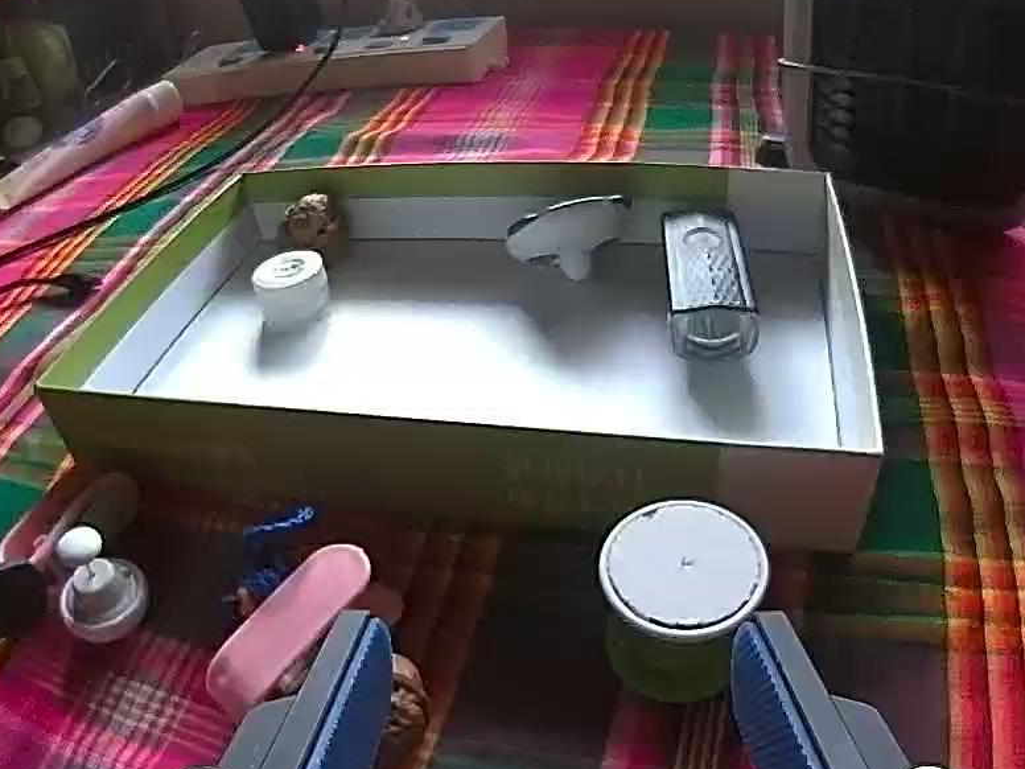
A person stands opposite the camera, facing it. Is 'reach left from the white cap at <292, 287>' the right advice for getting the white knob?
Yes
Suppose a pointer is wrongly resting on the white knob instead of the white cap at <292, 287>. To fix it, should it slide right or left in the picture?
Left
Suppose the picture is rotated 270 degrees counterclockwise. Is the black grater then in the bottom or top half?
Bottom
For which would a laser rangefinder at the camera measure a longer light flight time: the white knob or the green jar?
The white knob
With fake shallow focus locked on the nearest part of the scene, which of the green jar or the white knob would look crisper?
The green jar
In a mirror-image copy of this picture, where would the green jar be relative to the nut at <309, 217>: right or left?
Left
